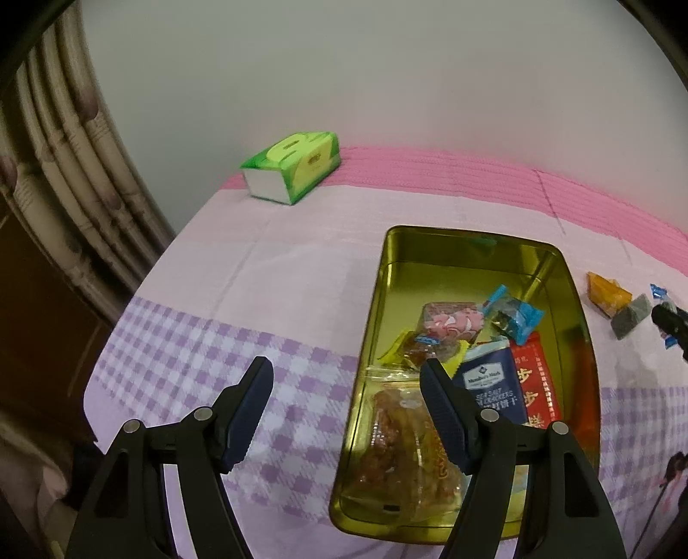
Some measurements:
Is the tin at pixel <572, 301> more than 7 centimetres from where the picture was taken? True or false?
True.

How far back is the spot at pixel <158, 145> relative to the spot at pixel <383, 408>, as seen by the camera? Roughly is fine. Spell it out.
Thirty-eight centimetres.

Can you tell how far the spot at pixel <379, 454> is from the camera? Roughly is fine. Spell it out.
Fourteen centimetres.

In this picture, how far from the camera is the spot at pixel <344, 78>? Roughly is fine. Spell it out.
Thirty-four centimetres.

